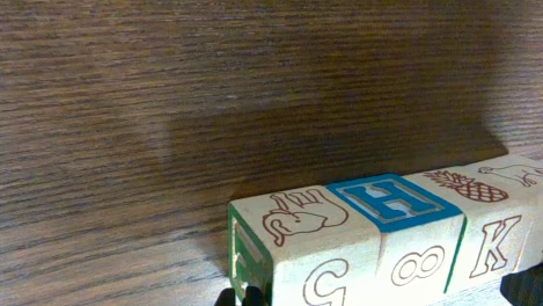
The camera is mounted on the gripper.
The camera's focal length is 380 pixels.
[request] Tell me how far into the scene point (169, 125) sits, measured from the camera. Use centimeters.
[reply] Approximately 9 cm.
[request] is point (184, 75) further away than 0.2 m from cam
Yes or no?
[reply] No.
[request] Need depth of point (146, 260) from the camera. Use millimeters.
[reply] Approximately 102 mm.
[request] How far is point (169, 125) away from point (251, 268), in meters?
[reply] Approximately 0.04 m.
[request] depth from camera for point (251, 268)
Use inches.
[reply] Approximately 4 in.
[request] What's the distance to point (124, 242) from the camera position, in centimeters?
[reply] Approximately 10 cm.
